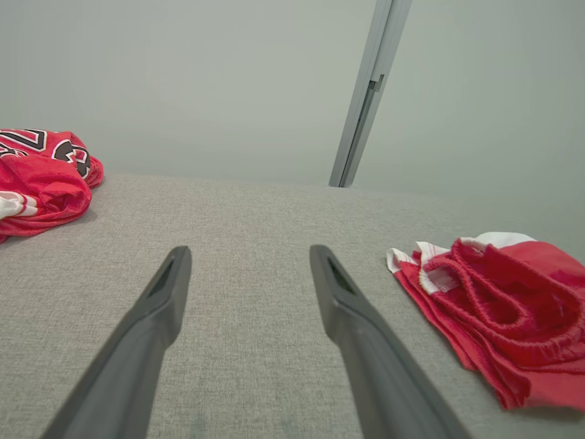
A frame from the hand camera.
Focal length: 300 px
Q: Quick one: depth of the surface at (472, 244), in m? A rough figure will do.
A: 0.26 meters.
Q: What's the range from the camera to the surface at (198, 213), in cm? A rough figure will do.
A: 32 centimeters.
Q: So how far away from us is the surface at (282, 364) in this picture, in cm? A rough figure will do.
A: 19 centimeters.
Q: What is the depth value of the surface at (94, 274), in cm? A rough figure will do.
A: 22 centimeters.
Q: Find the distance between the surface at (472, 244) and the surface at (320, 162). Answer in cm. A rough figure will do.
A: 51 centimeters.
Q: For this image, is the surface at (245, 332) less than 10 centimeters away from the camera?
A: Nope.
